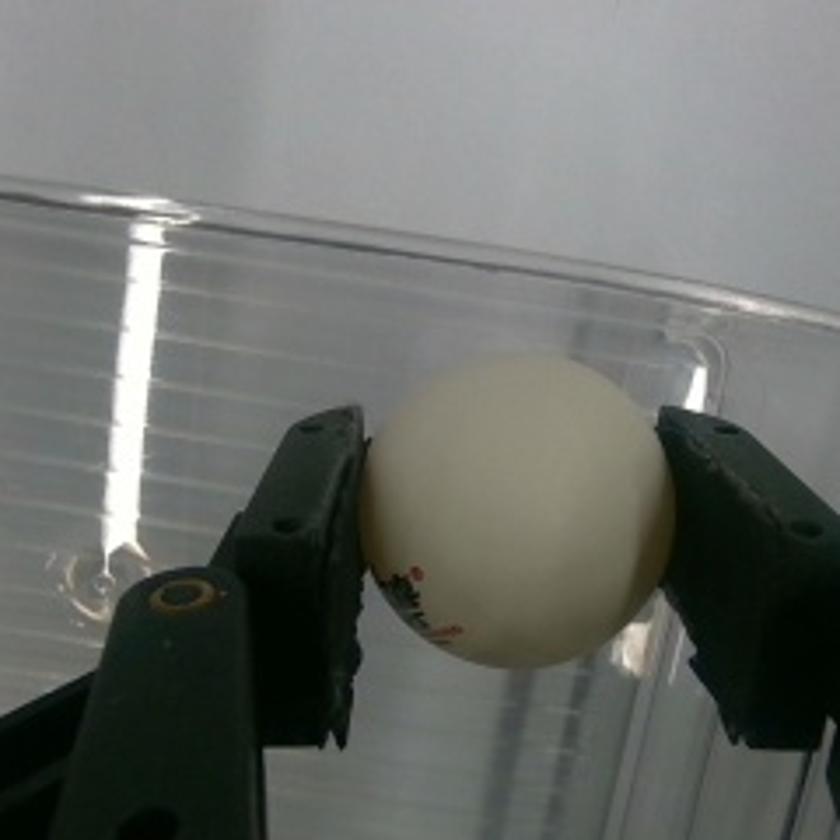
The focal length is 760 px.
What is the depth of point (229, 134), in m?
0.159
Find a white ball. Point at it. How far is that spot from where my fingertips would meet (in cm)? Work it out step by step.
Where the fingertips would meet: at (509, 471), depth ≈ 11.4 cm
White ball: at (519, 512), depth ≈ 7.1 cm
Ahead = object depth - fingertip depth = 7.1 - 11.4 = -4.3 cm
Right of the fingertips ≈ -0.3 cm
Down from the fingertips ≈ 0.1 cm
Straight-line distance = sqrt(ahead^2 + right^2 + down^2) = sqrt((-4.3)^2 + (-0.3)^2 + 0.1^2) = 4.3 cm
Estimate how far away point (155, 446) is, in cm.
17.2
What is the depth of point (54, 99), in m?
0.158
